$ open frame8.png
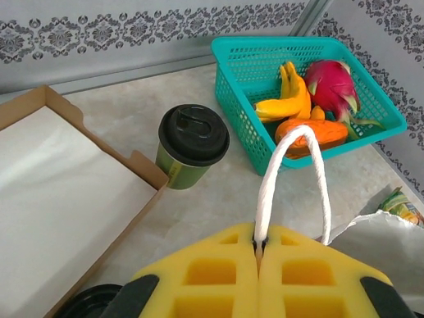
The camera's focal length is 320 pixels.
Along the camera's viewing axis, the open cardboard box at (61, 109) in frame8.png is 0.430 m out.
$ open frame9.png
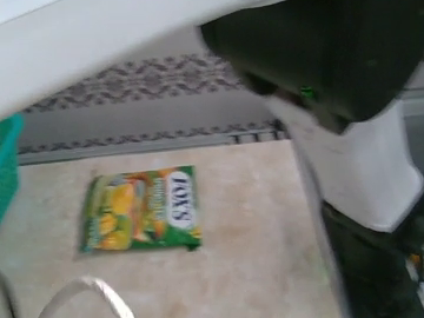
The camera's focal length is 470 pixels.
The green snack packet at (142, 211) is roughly 0.146 m across.
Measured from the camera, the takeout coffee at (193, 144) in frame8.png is 0.376 m away.
